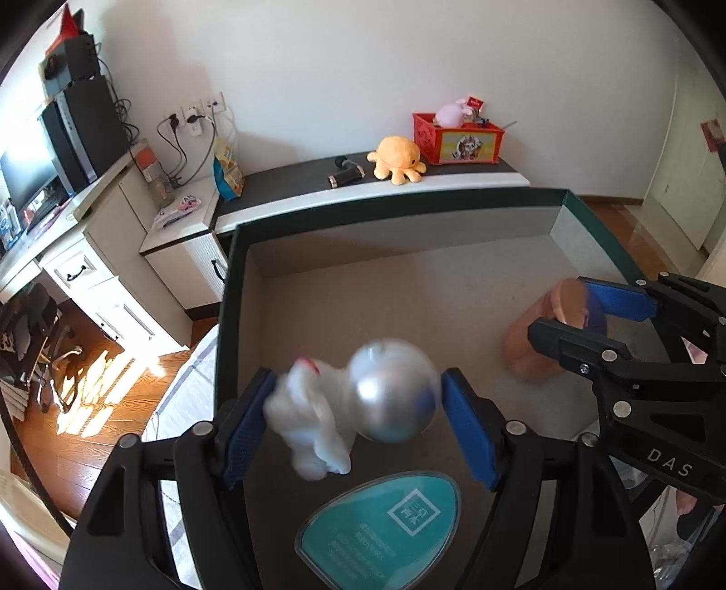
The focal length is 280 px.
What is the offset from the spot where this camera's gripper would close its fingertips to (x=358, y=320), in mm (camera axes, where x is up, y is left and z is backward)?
(21, -2, -54)

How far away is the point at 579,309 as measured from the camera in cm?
11.1

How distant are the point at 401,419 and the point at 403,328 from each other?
8.9 centimetres

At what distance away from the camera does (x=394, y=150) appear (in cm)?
82.7

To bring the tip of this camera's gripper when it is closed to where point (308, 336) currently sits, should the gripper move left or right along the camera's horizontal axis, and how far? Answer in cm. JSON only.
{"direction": "left", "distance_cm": 3.0}

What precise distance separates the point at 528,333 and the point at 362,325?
103 millimetres

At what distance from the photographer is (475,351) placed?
16.4 centimetres

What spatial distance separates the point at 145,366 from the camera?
37.40 inches

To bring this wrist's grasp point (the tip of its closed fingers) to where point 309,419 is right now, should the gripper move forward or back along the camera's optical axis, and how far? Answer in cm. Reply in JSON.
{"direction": "back", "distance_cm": 4.1}

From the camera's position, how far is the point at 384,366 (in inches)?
3.80

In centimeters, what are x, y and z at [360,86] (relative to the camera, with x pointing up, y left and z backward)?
(81.8, -1.7, -85.4)

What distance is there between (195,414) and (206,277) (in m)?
0.911

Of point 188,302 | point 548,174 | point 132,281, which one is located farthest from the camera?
point 548,174

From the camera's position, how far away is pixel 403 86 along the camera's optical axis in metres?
0.875

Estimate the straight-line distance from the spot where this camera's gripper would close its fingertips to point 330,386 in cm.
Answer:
3.3

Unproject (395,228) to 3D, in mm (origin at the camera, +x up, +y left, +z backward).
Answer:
(51, -28, -197)

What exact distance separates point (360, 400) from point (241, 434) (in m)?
0.043

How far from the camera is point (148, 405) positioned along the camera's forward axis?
84.5 cm

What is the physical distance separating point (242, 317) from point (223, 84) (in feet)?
3.500

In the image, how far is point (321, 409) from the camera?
91 millimetres

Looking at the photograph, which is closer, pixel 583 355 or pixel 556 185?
pixel 583 355

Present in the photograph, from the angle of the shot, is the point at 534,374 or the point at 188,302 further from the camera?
the point at 188,302

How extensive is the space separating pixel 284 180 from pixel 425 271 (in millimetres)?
918

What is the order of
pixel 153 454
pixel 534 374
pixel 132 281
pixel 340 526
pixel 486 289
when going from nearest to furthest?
1. pixel 153 454
2. pixel 340 526
3. pixel 534 374
4. pixel 486 289
5. pixel 132 281

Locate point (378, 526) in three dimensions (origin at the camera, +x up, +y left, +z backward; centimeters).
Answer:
(-9.1, -0.9, -8.4)

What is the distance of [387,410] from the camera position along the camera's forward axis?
0.302ft

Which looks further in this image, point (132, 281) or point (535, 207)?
point (132, 281)
